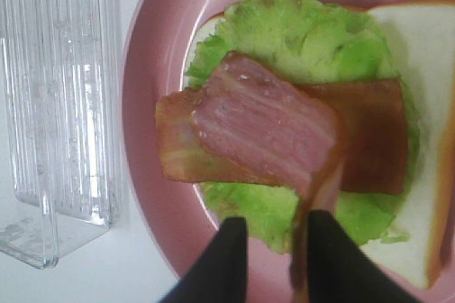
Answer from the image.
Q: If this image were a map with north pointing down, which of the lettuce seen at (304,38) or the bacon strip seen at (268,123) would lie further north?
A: the bacon strip
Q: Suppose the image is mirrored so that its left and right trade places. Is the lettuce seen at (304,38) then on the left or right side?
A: left
